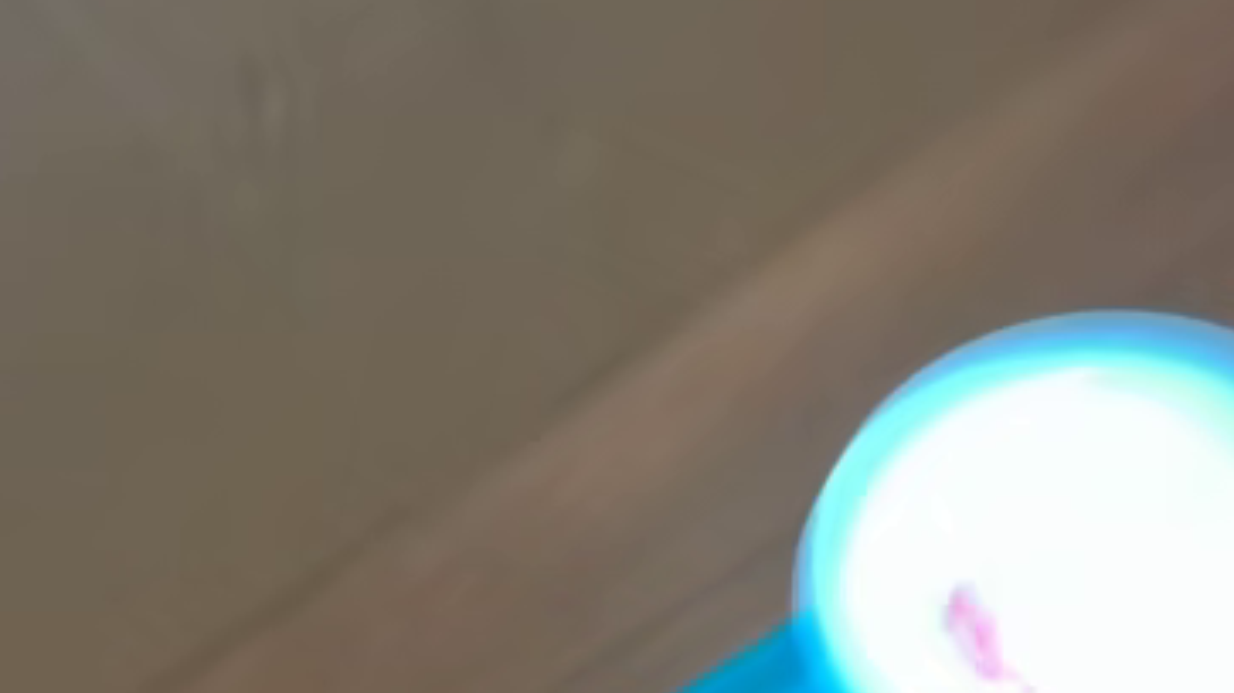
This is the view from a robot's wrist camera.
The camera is 0.409 meters above the table.
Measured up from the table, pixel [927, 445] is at 0.031 meters.
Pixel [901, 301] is 0.000 meters above the table.
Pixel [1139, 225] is 0.000 meters above the table.
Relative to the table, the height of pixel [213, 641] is 0.016 meters.
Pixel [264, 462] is 0.092 meters above the table.
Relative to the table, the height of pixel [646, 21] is 0.160 meters.
